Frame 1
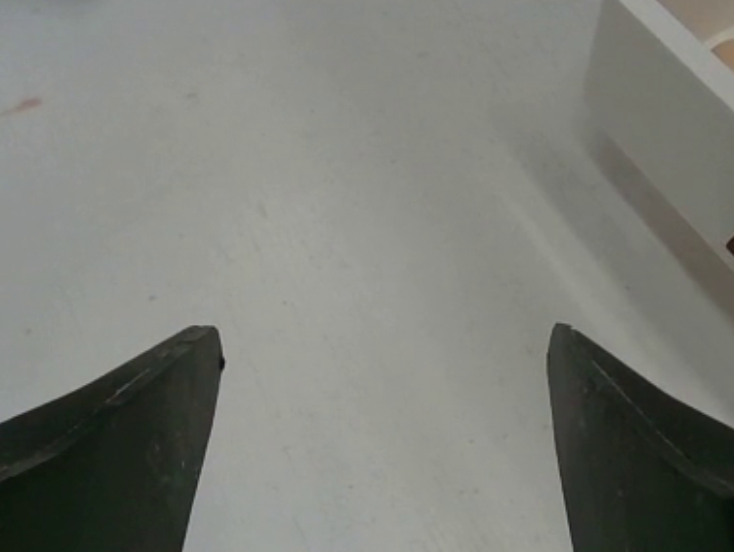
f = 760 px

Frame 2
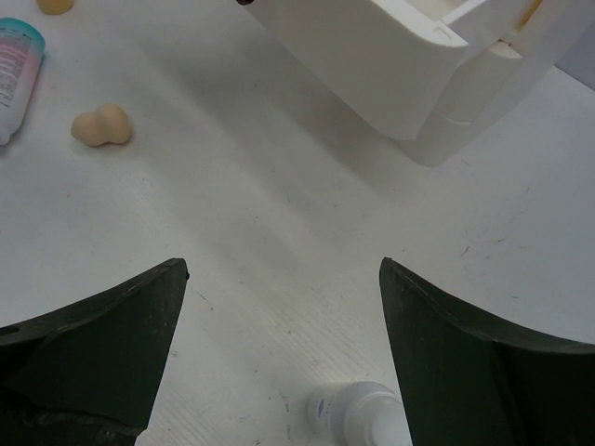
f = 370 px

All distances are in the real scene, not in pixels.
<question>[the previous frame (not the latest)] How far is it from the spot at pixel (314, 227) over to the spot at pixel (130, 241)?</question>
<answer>I'd say 0.104 metres.</answer>
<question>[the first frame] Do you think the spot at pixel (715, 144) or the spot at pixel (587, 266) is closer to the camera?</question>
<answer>The closer one is the spot at pixel (715, 144).</answer>
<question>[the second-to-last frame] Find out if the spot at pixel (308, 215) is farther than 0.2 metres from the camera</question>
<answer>yes</answer>
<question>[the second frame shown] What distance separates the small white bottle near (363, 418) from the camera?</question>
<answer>0.168 metres from the camera.</answer>
